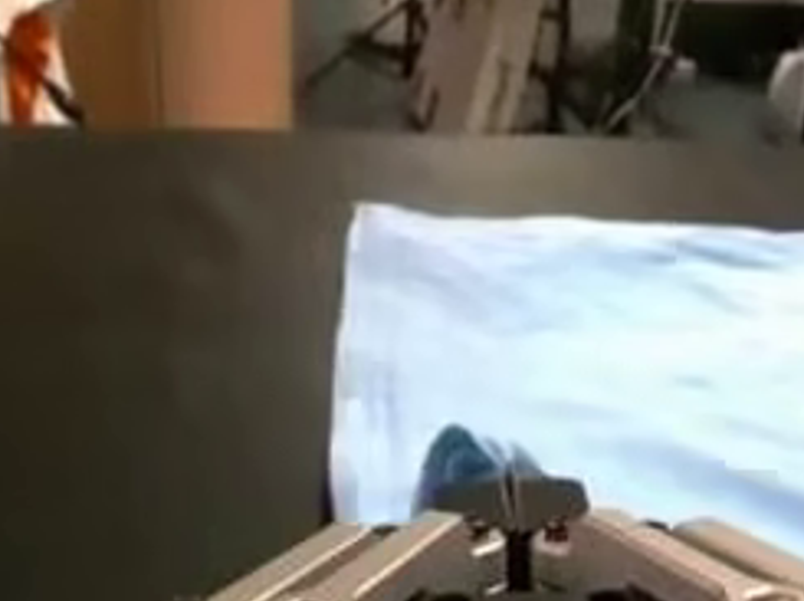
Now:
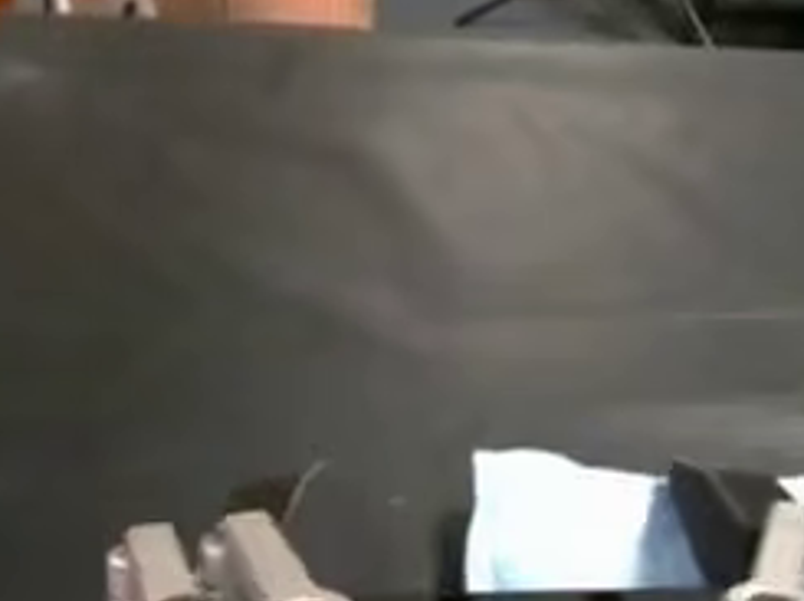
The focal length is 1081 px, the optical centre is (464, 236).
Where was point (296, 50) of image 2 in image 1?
[159, 140]
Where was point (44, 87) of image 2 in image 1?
out of view
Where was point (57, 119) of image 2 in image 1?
out of view
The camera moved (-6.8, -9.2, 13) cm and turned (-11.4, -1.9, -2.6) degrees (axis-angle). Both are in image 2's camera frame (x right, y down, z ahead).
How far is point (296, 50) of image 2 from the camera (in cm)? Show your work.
Match in image 1: (159, 140)
Lens distortion: small
Corrected for the turn = (159, 140) rotated by (11.4, 1.9, 2.6) degrees = (196, -95)
Disparity in y = -95 − 50 = -145 px
Pixels from centre = -95 − 236 = -331 px
Depth = (focal length × move down − pixels from centre × move ahead) ÷ disparity = (1081 × (-9.2) − (-331) × 13) ÷ (-145) = (-9945.2 − (-4303)) ÷ (-145) = -5642.2 ÷ (-145) = 38.9 cm
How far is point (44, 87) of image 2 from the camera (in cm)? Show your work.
Match in image 1: out of view, so can't triangulate
Depth ≈ 35.1 cm
